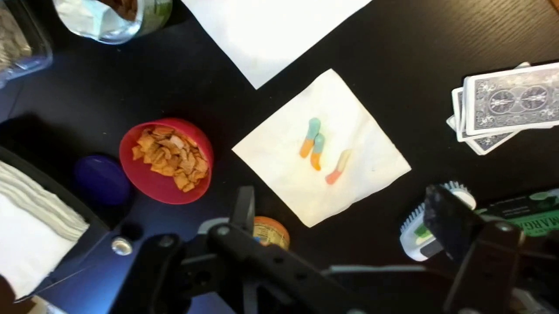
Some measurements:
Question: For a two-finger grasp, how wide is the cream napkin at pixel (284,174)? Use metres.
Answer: 0.171 metres

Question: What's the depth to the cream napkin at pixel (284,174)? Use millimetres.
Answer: 437 millimetres

